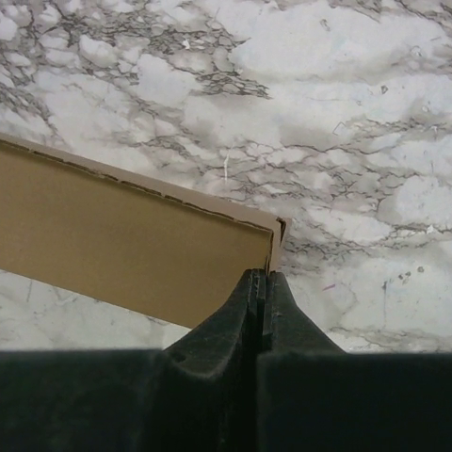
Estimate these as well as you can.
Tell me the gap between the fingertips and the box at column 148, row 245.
The box at column 148, row 245 is 7.3 cm away.
